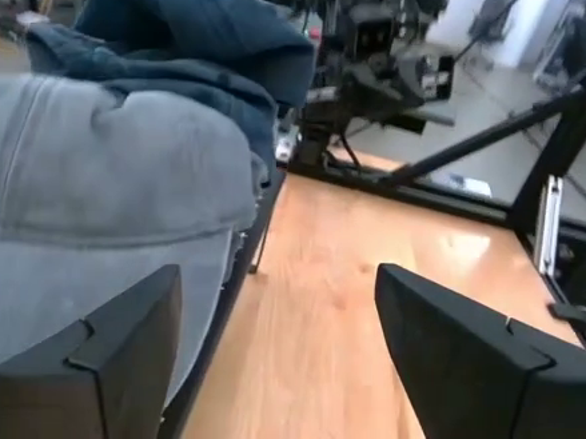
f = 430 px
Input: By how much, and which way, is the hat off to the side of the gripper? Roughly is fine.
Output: left 7 cm
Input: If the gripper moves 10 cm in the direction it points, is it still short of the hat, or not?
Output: no
